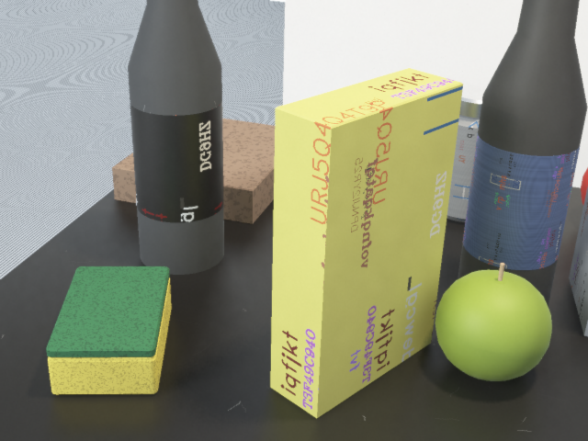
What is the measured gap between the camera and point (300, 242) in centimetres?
39.7

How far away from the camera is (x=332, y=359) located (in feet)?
1.39

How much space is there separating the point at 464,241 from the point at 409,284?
8.6cm

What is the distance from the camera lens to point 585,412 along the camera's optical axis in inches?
17.44

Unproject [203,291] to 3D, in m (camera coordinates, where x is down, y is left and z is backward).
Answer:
(0.047, 0.060, -0.543)

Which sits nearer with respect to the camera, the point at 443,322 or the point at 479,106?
the point at 443,322

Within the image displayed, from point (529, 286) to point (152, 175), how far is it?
24.4 centimetres

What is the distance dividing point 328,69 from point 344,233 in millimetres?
744

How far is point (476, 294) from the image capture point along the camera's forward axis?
444 mm

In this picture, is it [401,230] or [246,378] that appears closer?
[401,230]

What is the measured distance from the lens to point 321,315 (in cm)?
40.3

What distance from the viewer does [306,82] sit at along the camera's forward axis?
44.24 inches

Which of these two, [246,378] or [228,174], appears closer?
[246,378]

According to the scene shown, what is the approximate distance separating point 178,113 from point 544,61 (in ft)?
0.72

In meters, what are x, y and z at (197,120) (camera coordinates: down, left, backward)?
(-0.063, 0.061, -0.516)

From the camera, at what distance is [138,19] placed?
184.20 inches

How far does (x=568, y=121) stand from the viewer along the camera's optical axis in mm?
459
